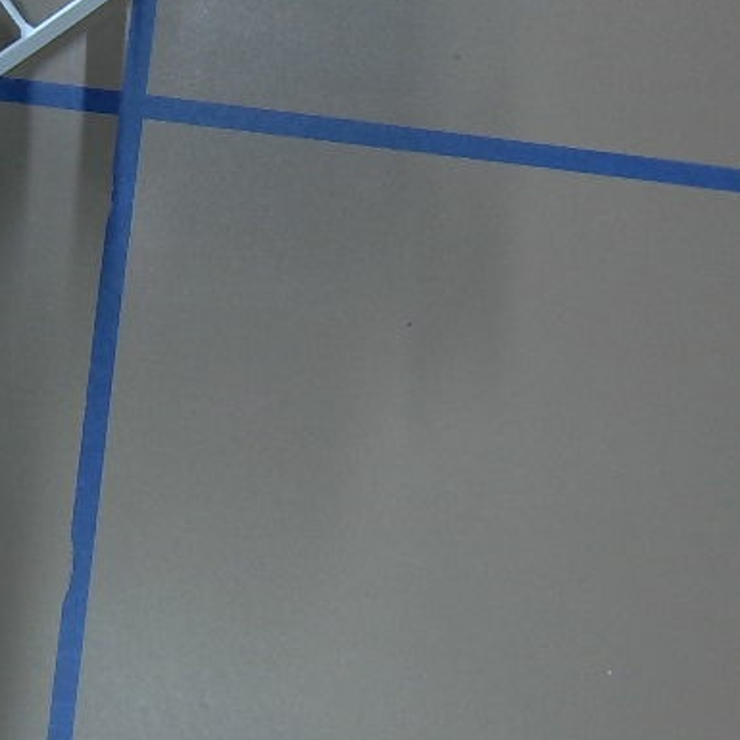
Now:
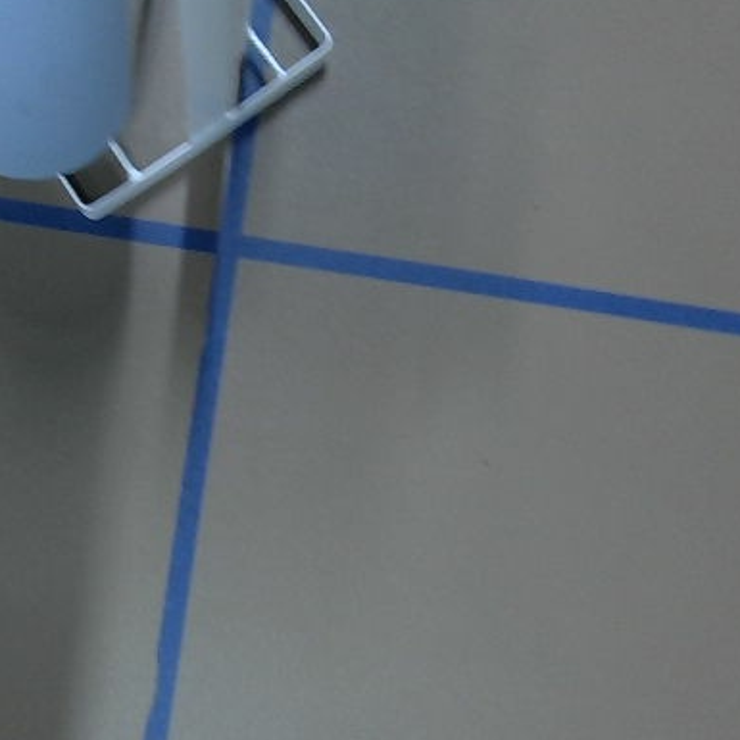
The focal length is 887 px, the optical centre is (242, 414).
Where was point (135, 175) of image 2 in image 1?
[28, 31]
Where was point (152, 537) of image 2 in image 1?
[62, 416]
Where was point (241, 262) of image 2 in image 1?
[146, 123]
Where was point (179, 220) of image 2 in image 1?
[78, 80]
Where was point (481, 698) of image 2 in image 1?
[410, 570]
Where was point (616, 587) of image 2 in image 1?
[546, 452]
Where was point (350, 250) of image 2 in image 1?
[261, 108]
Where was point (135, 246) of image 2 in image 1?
[31, 110]
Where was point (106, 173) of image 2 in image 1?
out of view
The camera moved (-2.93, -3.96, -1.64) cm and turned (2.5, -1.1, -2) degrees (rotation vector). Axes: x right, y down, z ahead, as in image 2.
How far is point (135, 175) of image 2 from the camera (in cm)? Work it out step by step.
Same point in image 1: (28, 31)
Lens distortion: small
With the camera's turn undone = (28, 31) rotated by (-2.5, 1.1, 2) degrees = (62, 71)
Shift in y = 71 - 175 = -104 px
Pixels from centre = 71 - 414 = -343 px
Depth = (focal length * move down - pixels from centre * move ahead) / shift = (887 * (-3.96) - (-343) * (-1.64)) / (-104) = (-3512.52 - 562.52) / (-104) = -4075.04 / (-104) = 39.2 cm
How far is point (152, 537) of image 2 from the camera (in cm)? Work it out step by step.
Same point in image 1: (62, 416)
Lens distortion: small
With the camera's turn undone = (62, 416) rotated by (-2.5, 1.1, 2) degrees = (79, 449)
Shift in y = 449 - 537 = -88 px
Pixels from centre = 449 - 414 = 35 px
Depth = (focal length * move down - pixels from centre * move ahead) / shift = (887 * (-3.96) - 35 * (-1.64)) / (-88) = (-3512.52 - (-57.4)) / (-88) = -3455.12 / (-88) = 39.3 cm
